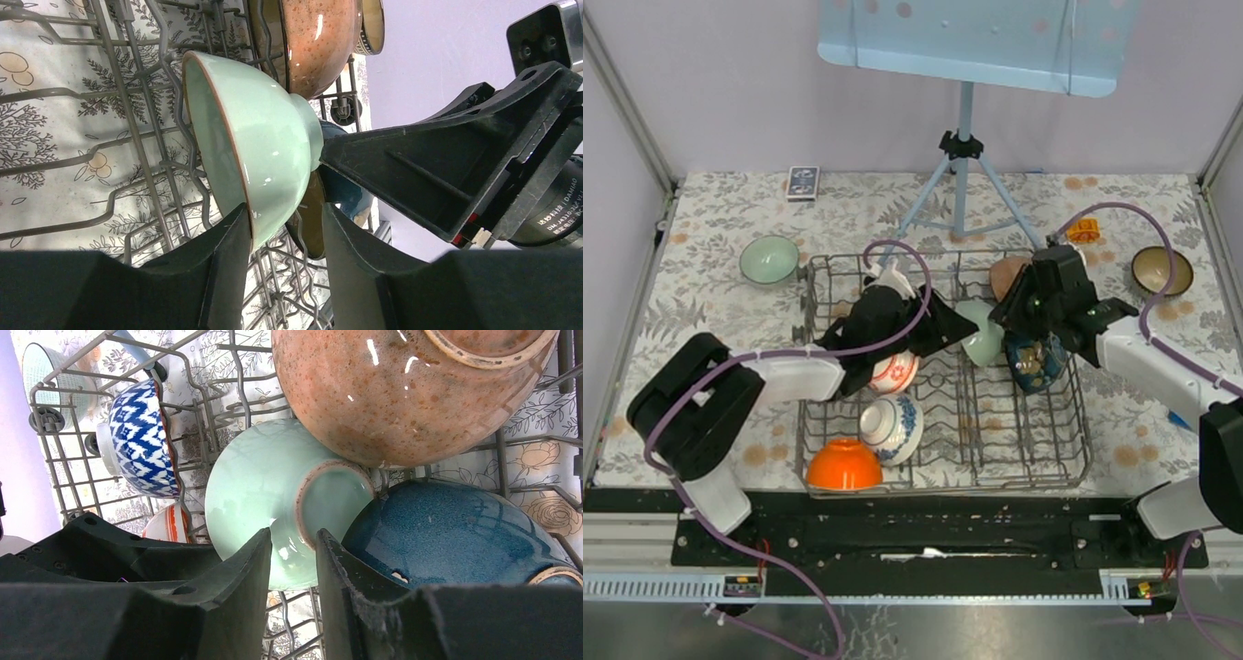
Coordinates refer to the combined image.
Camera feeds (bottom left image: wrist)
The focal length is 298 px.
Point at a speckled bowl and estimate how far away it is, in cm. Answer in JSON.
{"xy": [398, 392], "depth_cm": 10.9}
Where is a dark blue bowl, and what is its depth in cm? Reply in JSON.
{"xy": [446, 536], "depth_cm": 11.5}
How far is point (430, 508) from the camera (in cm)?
13.1
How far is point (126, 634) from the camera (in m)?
0.031
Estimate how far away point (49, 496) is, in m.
0.637
